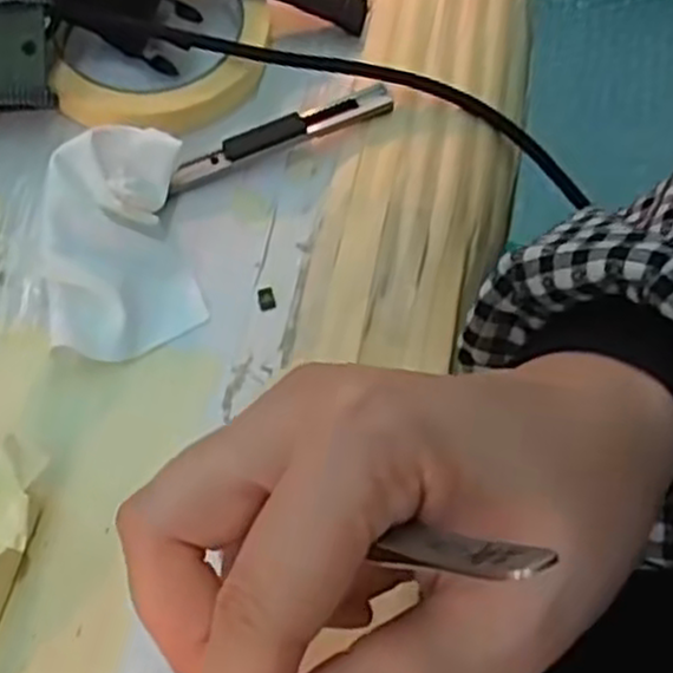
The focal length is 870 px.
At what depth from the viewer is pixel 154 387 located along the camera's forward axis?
0.958ft

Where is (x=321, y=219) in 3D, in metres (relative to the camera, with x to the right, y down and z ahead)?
(-0.007, -0.044, 0.331)

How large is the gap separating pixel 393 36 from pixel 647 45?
416 mm

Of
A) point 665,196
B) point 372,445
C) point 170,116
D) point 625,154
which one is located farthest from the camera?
point 625,154

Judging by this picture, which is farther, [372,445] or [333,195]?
[333,195]

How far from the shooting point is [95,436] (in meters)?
0.281

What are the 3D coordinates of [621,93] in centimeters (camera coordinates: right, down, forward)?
(20.8, -18.0, 68.8)

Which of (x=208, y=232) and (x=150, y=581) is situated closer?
(x=150, y=581)

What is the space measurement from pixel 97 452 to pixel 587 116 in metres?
0.517

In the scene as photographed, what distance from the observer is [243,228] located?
0.329m

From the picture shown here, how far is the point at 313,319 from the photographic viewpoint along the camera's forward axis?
31.0cm

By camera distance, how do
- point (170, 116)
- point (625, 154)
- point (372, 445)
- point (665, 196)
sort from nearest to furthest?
point (372, 445), point (665, 196), point (170, 116), point (625, 154)

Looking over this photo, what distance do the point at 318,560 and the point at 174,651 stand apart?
39 mm

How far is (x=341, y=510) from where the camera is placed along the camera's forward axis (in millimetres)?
162

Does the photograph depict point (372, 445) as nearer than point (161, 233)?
Yes

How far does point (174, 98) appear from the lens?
1.115 feet

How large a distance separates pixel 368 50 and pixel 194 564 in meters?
0.265

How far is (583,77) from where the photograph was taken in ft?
2.287

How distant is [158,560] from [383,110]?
0.226m

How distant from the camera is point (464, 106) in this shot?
354 mm

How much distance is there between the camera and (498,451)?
0.571 feet

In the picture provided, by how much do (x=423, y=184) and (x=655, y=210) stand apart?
0.080 metres

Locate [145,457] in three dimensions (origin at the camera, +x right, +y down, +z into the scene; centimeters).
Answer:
(-6.4, 4.0, 28.3)
